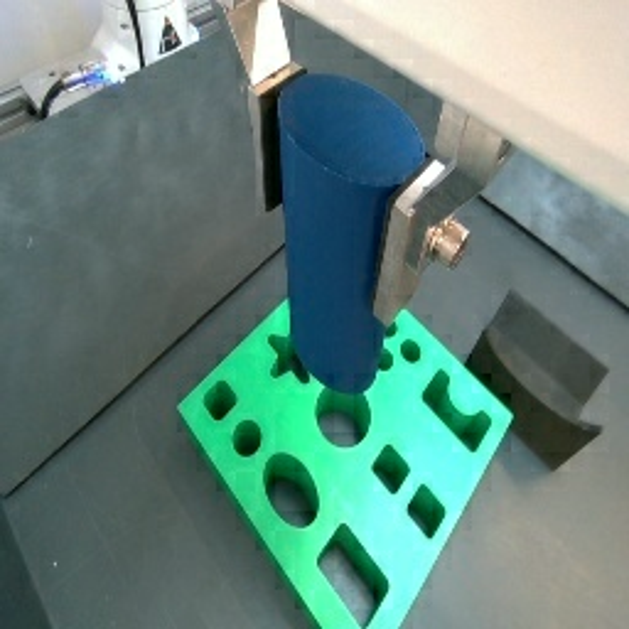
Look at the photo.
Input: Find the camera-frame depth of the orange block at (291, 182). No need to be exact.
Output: I can't answer that: there isn't an orange block in the photo.
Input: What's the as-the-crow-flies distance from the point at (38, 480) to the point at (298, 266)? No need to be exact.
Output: About 36 centimeters
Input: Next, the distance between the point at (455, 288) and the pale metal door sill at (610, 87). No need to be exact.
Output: I don't see the pale metal door sill anywhere in the frame.
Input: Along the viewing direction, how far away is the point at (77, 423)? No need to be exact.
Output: About 39 centimeters
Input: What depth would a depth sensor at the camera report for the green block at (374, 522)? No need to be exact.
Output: About 32 centimeters
